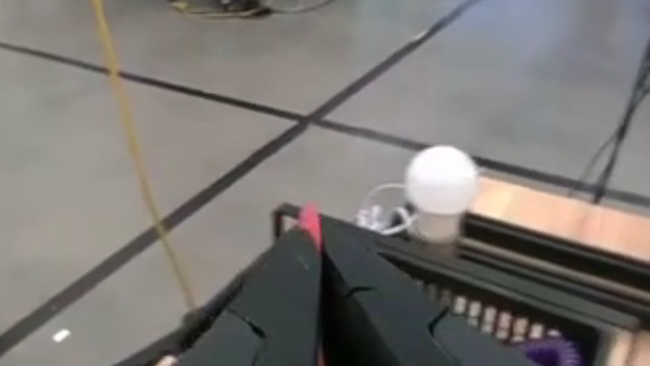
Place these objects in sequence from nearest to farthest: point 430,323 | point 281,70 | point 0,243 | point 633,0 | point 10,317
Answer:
point 430,323
point 10,317
point 0,243
point 281,70
point 633,0

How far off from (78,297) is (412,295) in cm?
194.5

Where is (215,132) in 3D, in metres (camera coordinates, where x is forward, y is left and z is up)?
(2.771, 0.481, 0.222)

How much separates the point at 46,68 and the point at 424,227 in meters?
3.393

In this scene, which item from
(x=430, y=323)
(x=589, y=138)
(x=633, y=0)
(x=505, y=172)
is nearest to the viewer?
(x=430, y=323)

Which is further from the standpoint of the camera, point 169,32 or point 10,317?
point 169,32

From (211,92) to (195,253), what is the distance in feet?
4.247

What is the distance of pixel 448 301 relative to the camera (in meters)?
0.320

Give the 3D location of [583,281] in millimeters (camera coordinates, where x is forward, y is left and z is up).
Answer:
(618, -231, -88)

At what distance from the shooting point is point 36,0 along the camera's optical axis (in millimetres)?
4699

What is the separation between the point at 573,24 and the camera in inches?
152.14

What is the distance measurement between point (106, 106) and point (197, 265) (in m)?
1.365

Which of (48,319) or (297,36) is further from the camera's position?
(297,36)

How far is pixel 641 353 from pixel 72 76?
10.839ft

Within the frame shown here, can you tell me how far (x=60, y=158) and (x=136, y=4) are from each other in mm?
2301

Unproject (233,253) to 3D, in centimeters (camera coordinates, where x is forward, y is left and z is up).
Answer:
(204.4, 29.4, -22.3)

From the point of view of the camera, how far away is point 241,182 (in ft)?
7.908

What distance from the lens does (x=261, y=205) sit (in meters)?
2.280

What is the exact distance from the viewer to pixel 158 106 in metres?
3.000

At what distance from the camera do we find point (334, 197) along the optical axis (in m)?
2.323

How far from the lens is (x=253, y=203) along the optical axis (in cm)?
229.2

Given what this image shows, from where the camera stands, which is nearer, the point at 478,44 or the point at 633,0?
the point at 478,44

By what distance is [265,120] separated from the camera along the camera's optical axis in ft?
9.403
